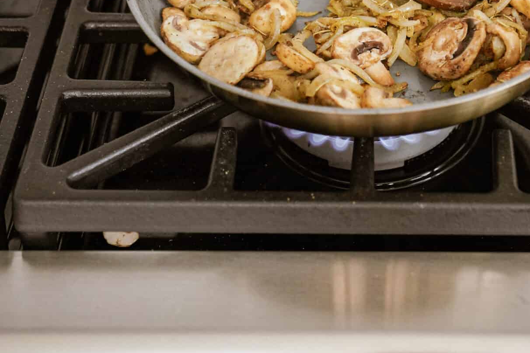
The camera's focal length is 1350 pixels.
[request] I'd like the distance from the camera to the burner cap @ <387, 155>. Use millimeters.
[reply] ~665 mm
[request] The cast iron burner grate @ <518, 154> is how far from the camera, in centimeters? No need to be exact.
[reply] ~68 cm
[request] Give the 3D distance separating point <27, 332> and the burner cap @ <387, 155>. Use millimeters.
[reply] ~193 mm
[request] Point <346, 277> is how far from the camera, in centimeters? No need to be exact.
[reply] ~60 cm
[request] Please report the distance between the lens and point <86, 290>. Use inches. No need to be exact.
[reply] ~23 in
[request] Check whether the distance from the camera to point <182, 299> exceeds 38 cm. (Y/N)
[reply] Y
